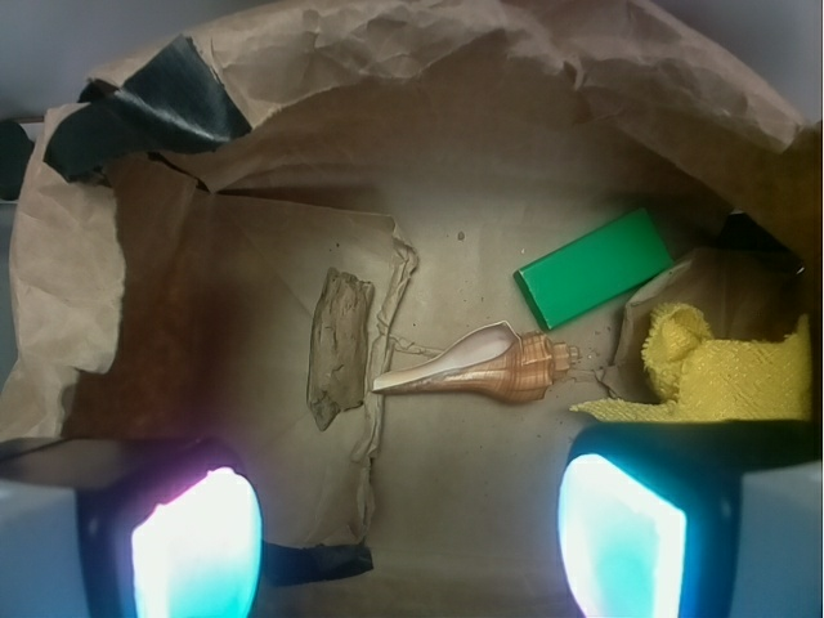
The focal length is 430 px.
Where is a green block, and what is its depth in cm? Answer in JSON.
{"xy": [592, 267], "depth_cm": 17.8}
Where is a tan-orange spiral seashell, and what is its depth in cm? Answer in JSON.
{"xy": [478, 366], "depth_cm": 17.2}
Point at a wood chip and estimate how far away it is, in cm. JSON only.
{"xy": [337, 345], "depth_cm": 17.8}
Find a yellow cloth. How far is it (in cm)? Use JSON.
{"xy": [710, 371], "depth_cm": 14.5}
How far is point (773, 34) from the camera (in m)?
0.194
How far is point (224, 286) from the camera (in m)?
0.192
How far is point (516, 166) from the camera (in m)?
0.181
